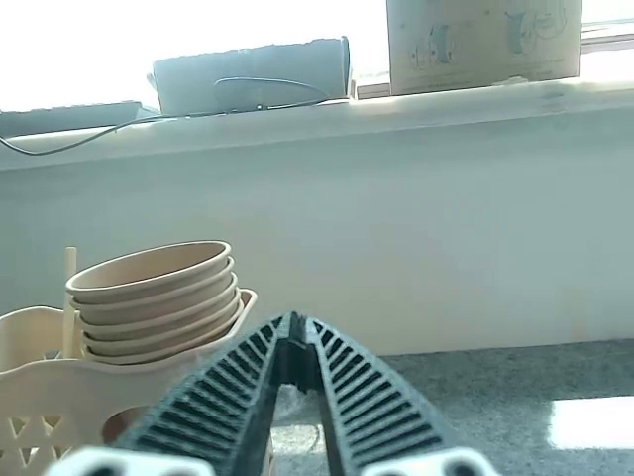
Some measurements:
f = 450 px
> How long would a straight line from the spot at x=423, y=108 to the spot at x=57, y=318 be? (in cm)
It's about 33.4 cm.
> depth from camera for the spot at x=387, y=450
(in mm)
The spot at x=387, y=450 sits about 79 mm away.
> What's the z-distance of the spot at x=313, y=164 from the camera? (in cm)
Roughly 46.3 cm.
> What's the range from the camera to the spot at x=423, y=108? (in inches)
16.3 in, roughly.
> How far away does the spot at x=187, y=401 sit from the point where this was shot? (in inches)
It's about 3.7 in away.
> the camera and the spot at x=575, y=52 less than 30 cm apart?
no
